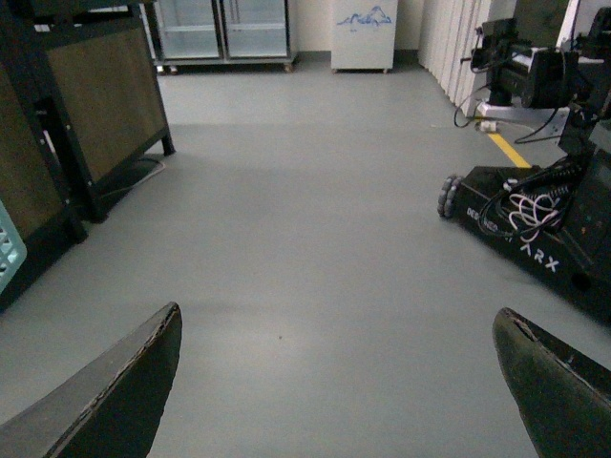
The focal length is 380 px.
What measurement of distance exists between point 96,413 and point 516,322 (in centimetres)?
9.0

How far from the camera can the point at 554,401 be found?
7.8 centimetres

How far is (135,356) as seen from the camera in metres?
0.08

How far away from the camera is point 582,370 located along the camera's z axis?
0.240 ft

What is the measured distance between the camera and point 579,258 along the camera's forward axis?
0.82m

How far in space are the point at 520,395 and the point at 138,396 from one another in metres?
0.09

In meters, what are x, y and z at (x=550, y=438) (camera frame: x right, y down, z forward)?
(0.052, 0.043, 0.079)

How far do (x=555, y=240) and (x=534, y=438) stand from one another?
3.141ft

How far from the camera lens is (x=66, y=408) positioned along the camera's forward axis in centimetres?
6.3

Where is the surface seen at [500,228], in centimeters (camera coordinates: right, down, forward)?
(51.9, -1.4, 100.6)

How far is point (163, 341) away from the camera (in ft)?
0.28

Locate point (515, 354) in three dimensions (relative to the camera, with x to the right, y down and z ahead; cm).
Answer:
(5.0, 2.9, 9.0)

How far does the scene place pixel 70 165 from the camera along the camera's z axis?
1.26m

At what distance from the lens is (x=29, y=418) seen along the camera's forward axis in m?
0.06

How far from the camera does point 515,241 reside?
0.98 m
